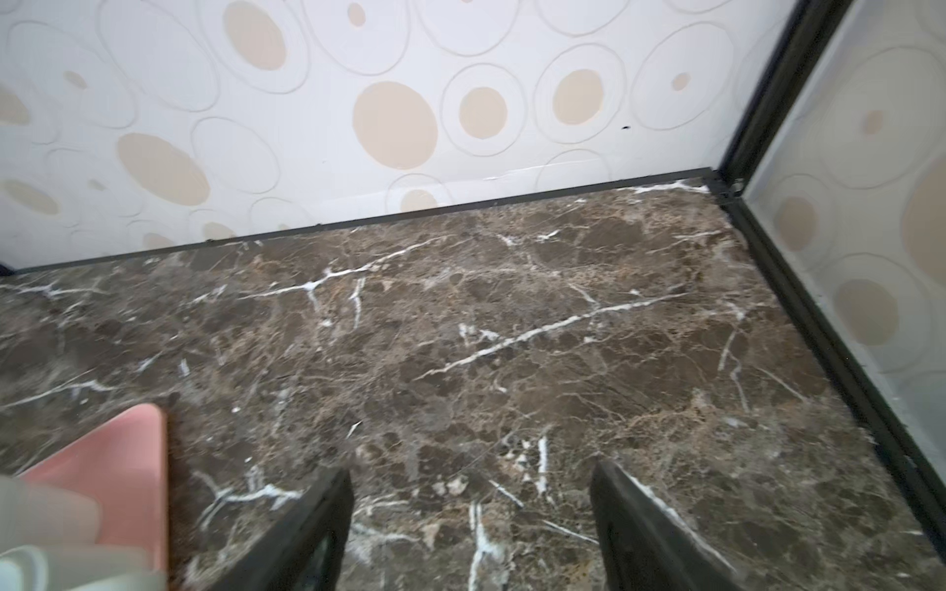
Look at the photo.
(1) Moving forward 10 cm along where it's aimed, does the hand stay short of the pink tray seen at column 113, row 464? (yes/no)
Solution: Yes
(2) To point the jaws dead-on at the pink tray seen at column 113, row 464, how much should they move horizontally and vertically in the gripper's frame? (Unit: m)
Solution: It's 0.353 m left and 0.202 m down.
